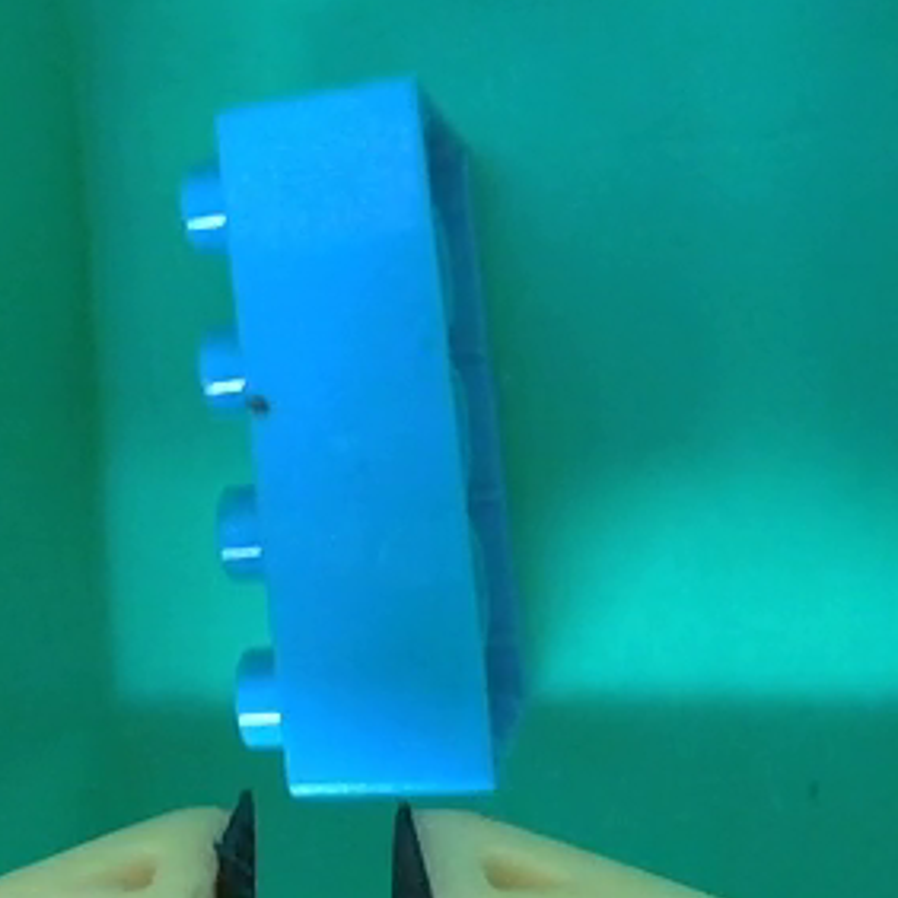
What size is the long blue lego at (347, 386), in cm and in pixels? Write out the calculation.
True size ~ 6.2 cm
Edge pixels: (317, 98), (390, 795)
Size in the image = sqrt((390 - 317)**2 + (795 - 98)**2) = 701 px
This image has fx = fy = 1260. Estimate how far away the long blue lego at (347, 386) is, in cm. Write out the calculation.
Distance from the camera = focal length * true size / size in the image = 1260 * 6.2 / 701 = 11.1 cm
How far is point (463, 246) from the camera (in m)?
0.128
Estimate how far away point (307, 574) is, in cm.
11.3
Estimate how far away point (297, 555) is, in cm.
11.3
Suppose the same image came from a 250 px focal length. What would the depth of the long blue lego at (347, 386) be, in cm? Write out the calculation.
Distance from the camera = focal length * true size / size in the image = 250 * 6.2 / 701 = 2.2 cm
